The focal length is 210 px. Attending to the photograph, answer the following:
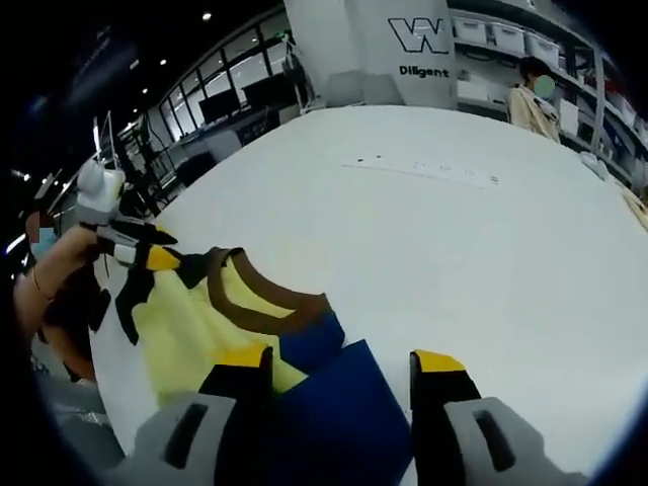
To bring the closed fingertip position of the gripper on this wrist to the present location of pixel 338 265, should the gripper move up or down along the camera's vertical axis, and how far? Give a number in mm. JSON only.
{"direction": "up", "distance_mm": 44}

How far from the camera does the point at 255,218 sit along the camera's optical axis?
0.932 feet

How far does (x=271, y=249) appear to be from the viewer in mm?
232

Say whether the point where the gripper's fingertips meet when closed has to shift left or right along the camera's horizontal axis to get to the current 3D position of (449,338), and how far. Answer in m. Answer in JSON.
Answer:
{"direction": "right", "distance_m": 0.072}

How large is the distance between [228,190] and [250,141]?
1.788m

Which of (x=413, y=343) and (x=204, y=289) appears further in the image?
(x=204, y=289)

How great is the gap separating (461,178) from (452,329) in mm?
235

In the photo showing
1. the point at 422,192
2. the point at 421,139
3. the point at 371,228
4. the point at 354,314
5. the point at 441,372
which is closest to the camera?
the point at 441,372

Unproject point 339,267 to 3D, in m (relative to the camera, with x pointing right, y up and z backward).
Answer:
(0.004, -0.013, -0.198)

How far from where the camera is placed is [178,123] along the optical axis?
372.9cm

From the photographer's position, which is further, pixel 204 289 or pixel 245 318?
pixel 204 289

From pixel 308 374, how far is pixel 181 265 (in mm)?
224

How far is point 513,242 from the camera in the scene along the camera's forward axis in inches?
6.83

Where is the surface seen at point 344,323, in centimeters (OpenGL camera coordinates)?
(0.7, -5.4, -16.0)

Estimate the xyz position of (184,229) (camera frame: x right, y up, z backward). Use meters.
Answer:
(-0.280, 0.045, -0.322)

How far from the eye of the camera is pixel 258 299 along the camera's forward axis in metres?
0.180

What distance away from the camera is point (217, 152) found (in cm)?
179.8

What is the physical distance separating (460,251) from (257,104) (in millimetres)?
2966

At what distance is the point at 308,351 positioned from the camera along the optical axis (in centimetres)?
13.4

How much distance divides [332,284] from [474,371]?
13.8cm

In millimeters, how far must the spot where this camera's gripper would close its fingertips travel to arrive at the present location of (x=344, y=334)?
22

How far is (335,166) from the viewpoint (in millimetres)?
346

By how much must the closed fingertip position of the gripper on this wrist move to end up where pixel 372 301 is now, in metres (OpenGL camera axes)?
(0.018, 0.017, -0.041)

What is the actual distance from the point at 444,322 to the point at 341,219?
0.519 ft

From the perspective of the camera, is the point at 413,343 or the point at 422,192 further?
the point at 422,192

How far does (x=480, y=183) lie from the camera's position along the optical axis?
251mm

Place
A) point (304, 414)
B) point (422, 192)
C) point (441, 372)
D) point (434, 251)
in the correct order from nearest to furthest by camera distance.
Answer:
point (441, 372) < point (304, 414) < point (434, 251) < point (422, 192)
